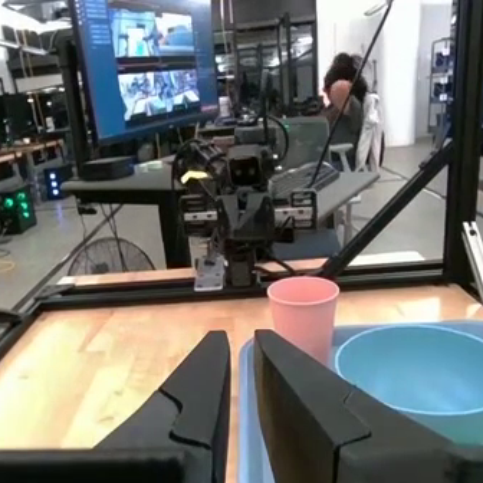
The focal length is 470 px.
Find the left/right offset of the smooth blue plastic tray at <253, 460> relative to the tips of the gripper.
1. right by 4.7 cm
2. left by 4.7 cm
1
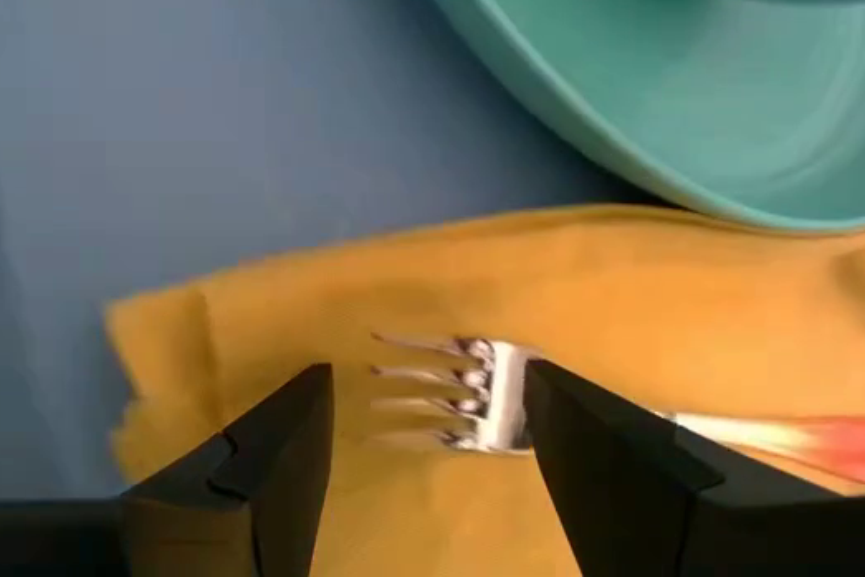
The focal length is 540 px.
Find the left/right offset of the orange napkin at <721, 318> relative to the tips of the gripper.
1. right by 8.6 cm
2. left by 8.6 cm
1
